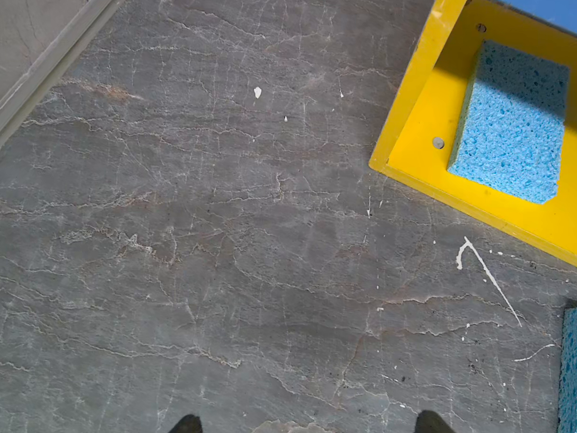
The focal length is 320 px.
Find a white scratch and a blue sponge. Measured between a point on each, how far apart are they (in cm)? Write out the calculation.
White scratch: pixel (467, 244), depth ~ 24.2 cm
Blue sponge: pixel (508, 144), depth ~ 23.8 cm
Offset across the image ~ 7.5 cm
Depth offset = 24.2 - 23.8 = 0.4 cm
Distance = sqrt(offset across the image**2 + depth offset**2) = sqrt(7.5**2 + 0.4**2) = 7.5 cm
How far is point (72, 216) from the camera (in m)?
0.229
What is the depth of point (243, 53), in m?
0.279
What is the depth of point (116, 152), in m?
0.245
